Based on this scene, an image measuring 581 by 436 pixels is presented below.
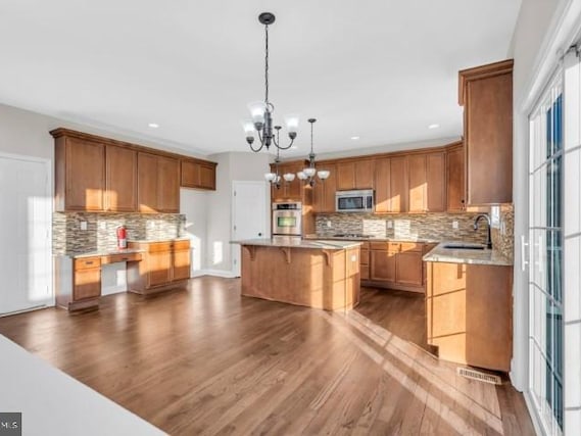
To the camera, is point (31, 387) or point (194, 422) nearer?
point (31, 387)

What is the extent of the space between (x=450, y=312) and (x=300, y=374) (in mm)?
1376

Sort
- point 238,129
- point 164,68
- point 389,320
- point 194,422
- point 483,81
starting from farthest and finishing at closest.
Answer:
point 238,129 → point 389,320 → point 164,68 → point 483,81 → point 194,422

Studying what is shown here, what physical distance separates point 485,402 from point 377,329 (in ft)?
4.78

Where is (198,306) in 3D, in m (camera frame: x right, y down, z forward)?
(-1.28, 1.23, 4.48)

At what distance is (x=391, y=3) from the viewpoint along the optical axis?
2.23m

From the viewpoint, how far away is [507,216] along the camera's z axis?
2.86 m

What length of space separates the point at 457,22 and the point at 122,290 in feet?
18.7

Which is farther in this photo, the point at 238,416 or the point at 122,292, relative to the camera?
the point at 122,292

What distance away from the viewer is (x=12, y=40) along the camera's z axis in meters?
2.54

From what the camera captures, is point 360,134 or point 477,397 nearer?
point 477,397

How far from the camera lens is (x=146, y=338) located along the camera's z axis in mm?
3269

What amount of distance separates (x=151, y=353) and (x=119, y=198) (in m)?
2.96

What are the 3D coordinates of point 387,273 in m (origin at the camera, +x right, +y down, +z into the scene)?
(1.64, 0.94, 5.63)

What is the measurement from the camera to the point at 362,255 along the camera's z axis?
589 cm

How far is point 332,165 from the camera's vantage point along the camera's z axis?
6.46m

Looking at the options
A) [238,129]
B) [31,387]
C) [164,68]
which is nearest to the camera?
[31,387]

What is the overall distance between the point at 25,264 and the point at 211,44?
383cm

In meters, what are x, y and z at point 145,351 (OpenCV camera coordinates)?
(-1.33, 1.23, 2.94)

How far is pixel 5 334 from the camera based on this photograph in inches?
132

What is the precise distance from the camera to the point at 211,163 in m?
6.75

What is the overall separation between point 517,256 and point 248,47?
2613 mm

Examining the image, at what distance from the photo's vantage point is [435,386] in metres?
2.42
